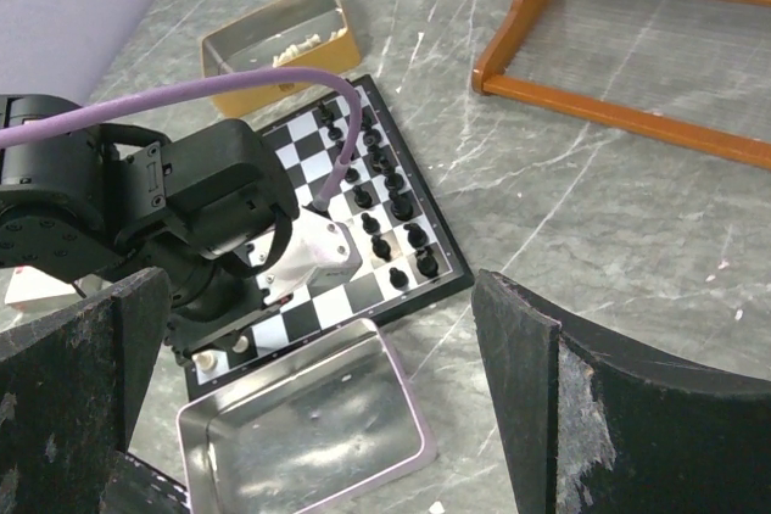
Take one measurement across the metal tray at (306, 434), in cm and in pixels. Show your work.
Physical span ~ 19.6 cm
Opposite edges: (186, 484), (407, 385)
Apparent span = sqrt((407 - 186)**2 + (484 - 385)**2) = 242 px
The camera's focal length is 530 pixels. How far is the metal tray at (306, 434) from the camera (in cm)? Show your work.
Depth = focal length * physical span / apparent span = 530 * 19.6 / 242 = 42.9 cm
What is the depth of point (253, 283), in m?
0.381
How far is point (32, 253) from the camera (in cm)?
26.0
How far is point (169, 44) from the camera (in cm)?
80.7
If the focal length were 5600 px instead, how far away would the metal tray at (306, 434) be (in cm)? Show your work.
Depth = focal length * physical span / apparent span = 5600 * 19.6 / 242 = 453.6 cm
